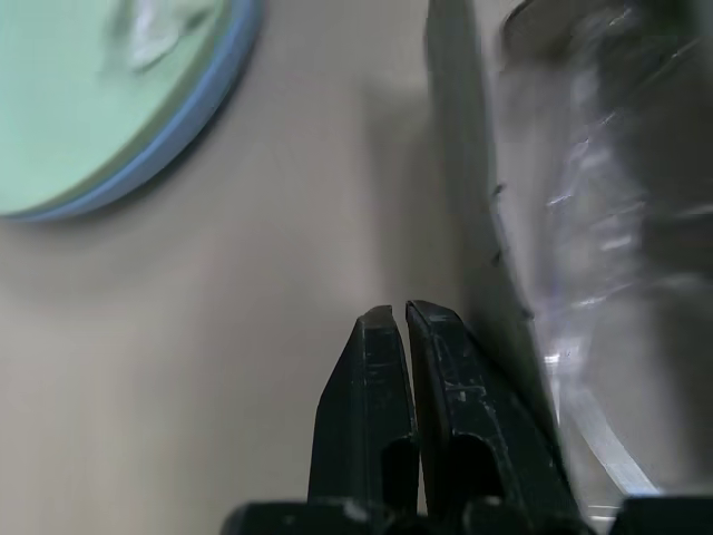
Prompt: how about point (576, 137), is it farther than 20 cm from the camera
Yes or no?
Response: No.

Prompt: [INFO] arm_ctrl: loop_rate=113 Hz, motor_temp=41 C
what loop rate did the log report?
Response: The log reported a loop rate of 113 Hz.

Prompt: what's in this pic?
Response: A blurry wrist-camera view of a black two-finger gripper over a pale surface, with a round light green and blue object at the top left and an upright grey edge with clear, shiny plastic on the right.

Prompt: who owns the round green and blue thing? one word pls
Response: Unknown

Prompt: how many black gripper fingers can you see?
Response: There are two black gripper fingers.

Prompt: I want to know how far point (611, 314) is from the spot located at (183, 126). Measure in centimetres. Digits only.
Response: 16.5

